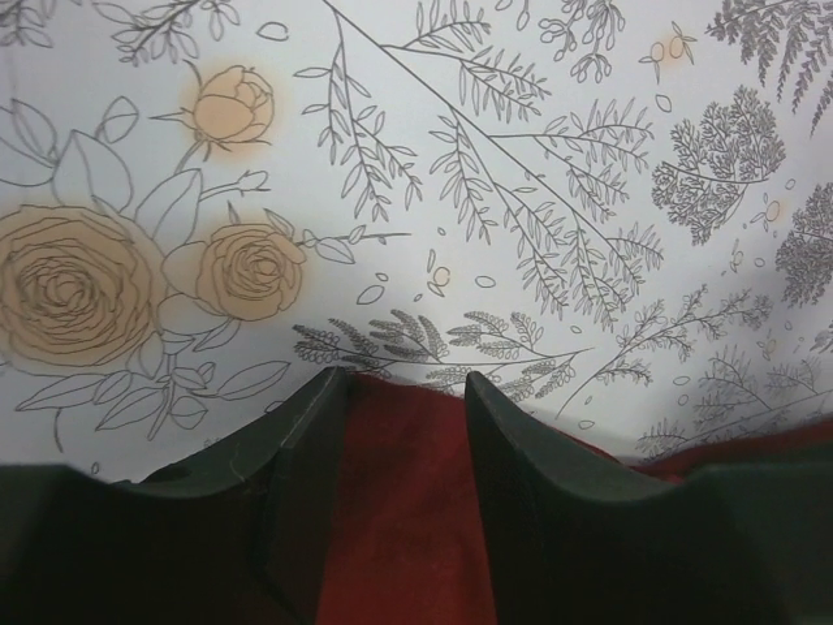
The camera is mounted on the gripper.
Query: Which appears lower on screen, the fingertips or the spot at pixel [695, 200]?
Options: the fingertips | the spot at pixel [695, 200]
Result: the fingertips
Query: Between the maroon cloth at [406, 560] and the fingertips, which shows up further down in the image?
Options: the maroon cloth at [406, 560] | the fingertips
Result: the maroon cloth at [406, 560]
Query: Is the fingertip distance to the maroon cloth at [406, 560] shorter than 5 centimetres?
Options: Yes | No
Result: No
